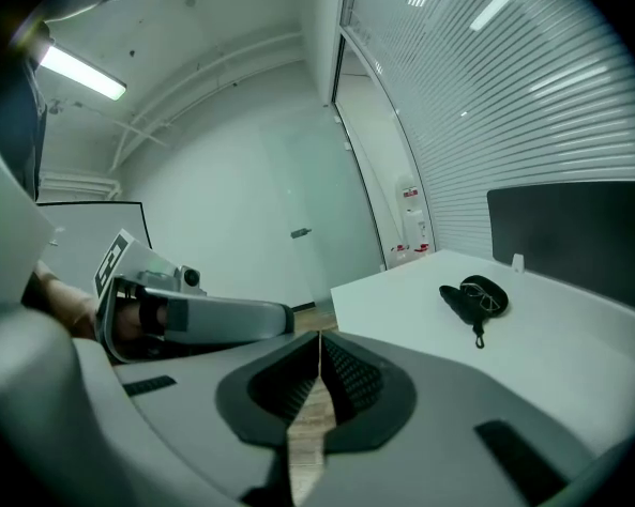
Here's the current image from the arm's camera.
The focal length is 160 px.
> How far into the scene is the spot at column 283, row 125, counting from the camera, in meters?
Roughly 1.364 m
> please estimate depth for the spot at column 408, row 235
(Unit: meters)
Roughly 1.609 m
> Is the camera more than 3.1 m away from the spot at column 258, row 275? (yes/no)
No
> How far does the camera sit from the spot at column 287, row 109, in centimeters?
Roughly 133.7 cm
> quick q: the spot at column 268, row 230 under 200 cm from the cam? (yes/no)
Yes
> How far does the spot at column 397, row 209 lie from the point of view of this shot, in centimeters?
Roughly 163.6 cm
